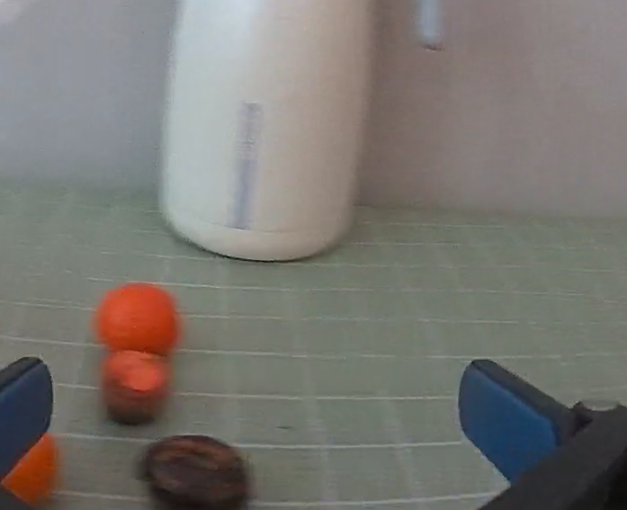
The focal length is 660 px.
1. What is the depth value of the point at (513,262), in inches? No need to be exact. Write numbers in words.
Eighteen inches.
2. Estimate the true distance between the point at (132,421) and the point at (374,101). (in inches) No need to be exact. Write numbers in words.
Thirteen inches.
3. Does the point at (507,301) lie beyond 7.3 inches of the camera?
Yes.
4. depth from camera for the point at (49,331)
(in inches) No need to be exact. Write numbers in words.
Thirteen inches.
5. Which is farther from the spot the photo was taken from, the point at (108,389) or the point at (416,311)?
The point at (416,311).
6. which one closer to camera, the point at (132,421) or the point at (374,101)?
The point at (132,421).
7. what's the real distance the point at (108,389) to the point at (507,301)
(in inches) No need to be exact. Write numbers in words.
Ten inches.
